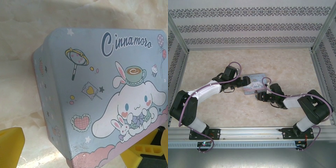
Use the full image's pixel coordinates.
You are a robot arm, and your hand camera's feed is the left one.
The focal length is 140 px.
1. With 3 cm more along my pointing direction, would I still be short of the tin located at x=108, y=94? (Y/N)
Y
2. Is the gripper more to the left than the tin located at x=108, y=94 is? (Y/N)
Y
